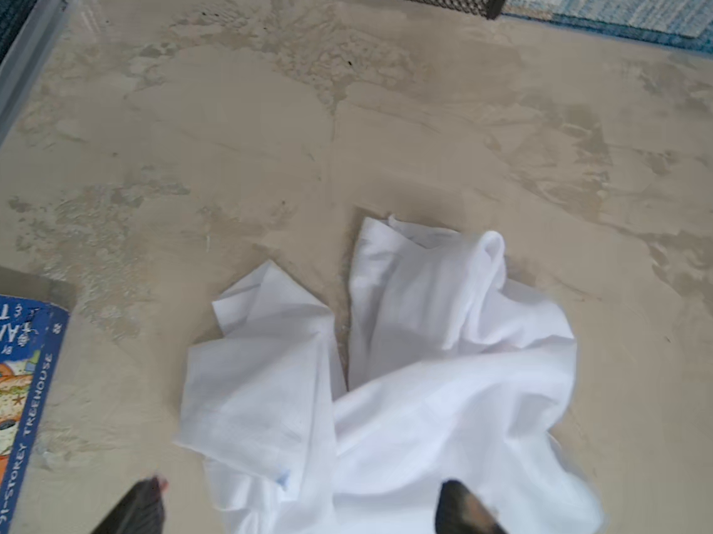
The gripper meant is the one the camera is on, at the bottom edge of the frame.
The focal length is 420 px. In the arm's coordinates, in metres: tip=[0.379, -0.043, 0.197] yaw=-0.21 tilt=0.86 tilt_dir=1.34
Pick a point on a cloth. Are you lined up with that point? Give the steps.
Cloth: pixel (436, 389)
Where the gripper would land if lowered vertically: (288, 480)
Offset right in the image: about 0.080 m
Offset up in the image: about 0.041 m
Image right, in the arm's axes = (cos(yaw), sin(yaw)) = (cos(-0.21), sin(-0.21)) = (0.978, -0.208)
Image up, in the arm's axes = (-sin(yaw), cos(yaw)) = (0.208, 0.978)
Move = offset right * image right + offset up * image up = 0.080 * (0.978, -0.208) + 0.041 * (0.208, 0.978) = (0.087, 0.023) m
Goal = tip + move = (0.379, -0.043) + (0.087, 0.023) = (0.466, -0.020) m
Distance to move = sqrt(0.087^2 + 0.023^2) = 0.090 m
Lined up (within 0.02 m)? 0.090 >= 0.02, so no
